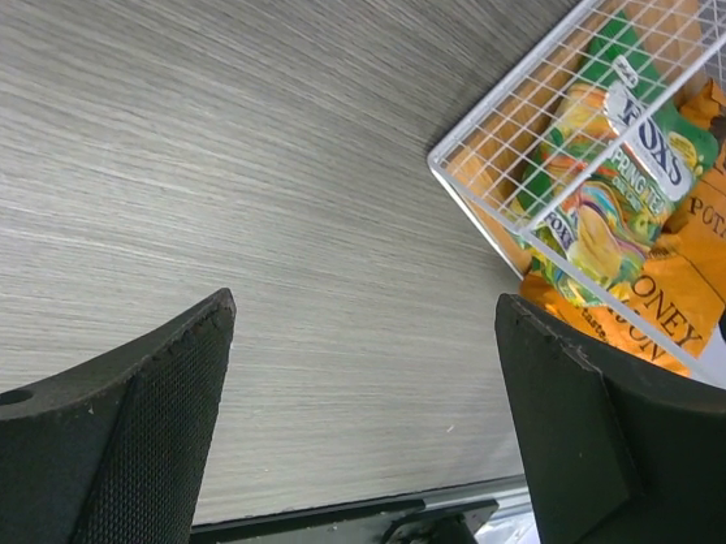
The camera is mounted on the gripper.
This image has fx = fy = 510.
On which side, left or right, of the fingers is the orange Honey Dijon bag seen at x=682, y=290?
Right, no doubt.
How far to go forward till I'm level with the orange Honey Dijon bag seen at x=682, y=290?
Estimated 10.3 cm.
